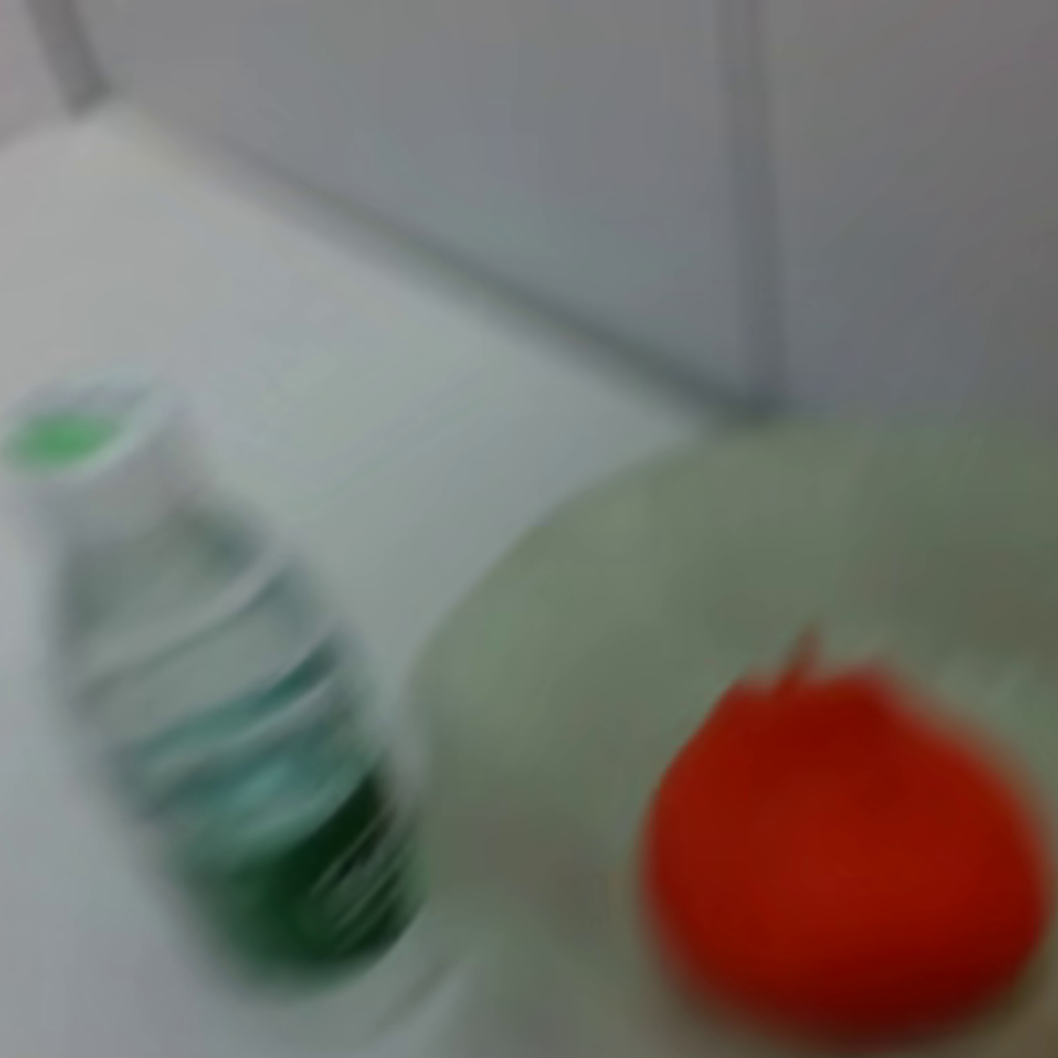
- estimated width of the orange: 8.5 centimetres.
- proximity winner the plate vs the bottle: The bottle.
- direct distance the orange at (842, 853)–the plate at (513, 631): 10.3 centimetres.
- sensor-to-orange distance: 34.7 centimetres.
